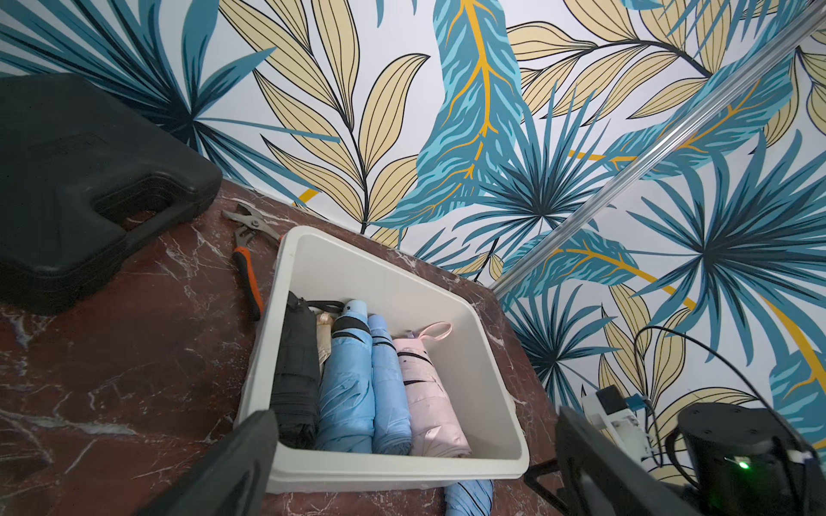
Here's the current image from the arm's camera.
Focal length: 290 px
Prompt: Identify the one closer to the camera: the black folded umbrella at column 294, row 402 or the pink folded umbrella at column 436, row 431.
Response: The black folded umbrella is in front.

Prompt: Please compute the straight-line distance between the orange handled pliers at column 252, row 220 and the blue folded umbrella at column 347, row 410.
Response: I get 321 millimetres.

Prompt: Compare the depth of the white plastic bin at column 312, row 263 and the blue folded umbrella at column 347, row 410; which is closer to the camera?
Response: I'd say the blue folded umbrella.

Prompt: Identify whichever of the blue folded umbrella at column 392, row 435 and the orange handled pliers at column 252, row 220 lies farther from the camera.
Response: My answer is the orange handled pliers.

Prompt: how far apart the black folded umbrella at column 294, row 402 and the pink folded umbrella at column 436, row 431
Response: Best guess: 157 millimetres.

